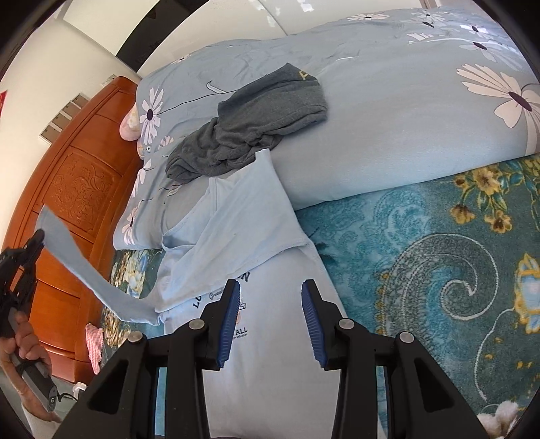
Work out how far pixel [377, 68] is from the camera's viewpoint.
Answer: 25.8 centimeters
From the camera, how far is pixel [328, 83]?
Answer: 32.0 centimeters
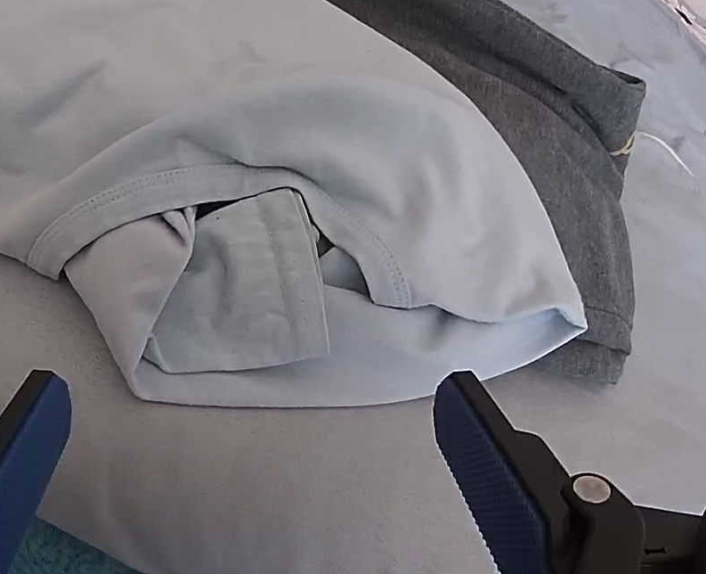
Work out how far pixel [533, 573] is from the camera's viewpoint.
Answer: 7.2 centimeters
From the camera, how far is pixel [538, 44]?
Answer: 23.5 centimeters
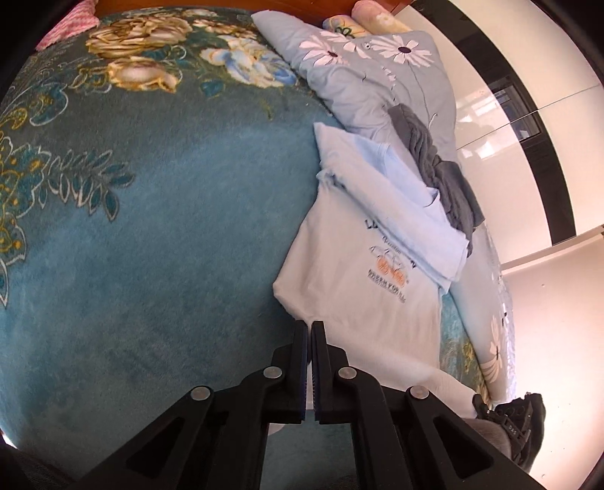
Work out how far pixel [344, 234] is from the camera's viewpoint.
Answer: 28.3 centimeters
From the camera, how far is pixel [463, 376]?
Answer: 41.8 centimeters
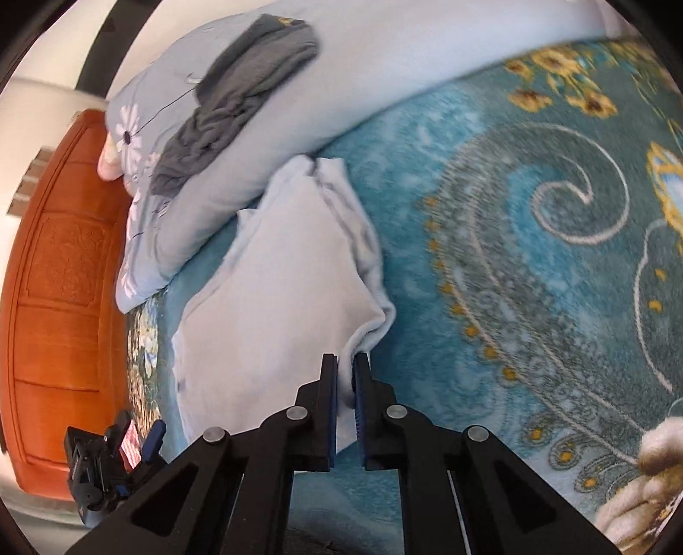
Work out how far pixel [475, 392] is from the camera's viewpoint.
Answer: 12.1 centimeters
From the camera, how far is pixel [471, 195]?
Answer: 14.5 centimeters
